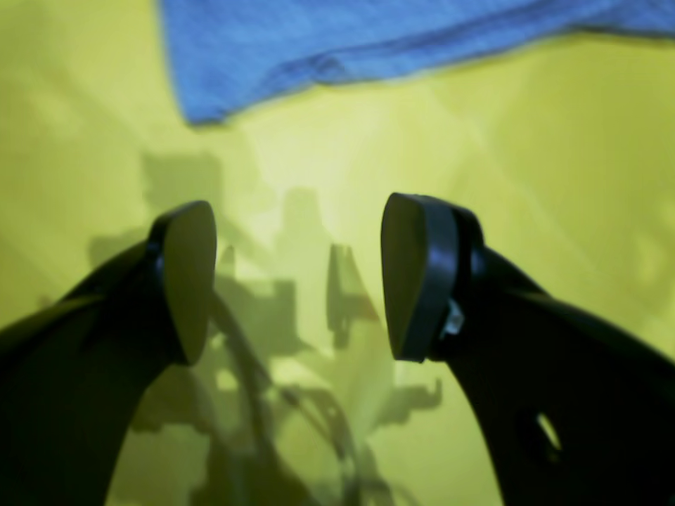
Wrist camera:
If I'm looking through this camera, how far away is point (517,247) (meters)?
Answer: 0.223
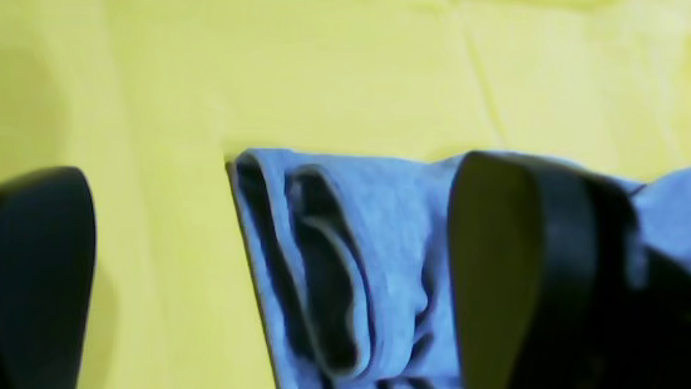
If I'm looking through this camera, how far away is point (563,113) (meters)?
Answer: 0.448
